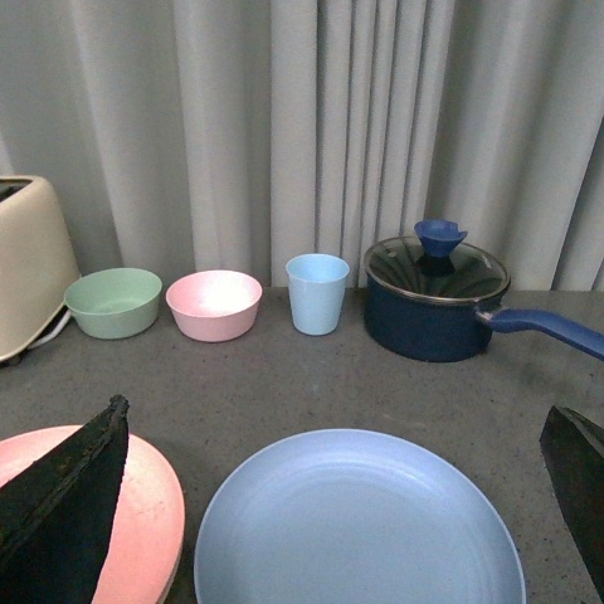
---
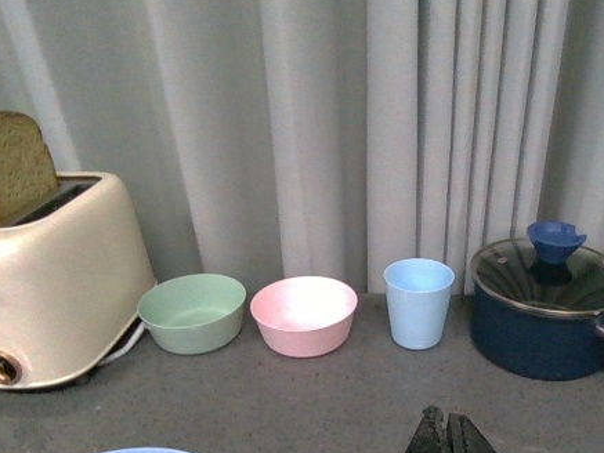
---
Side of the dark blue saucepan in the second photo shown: right.
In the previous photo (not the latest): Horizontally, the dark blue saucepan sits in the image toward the right.
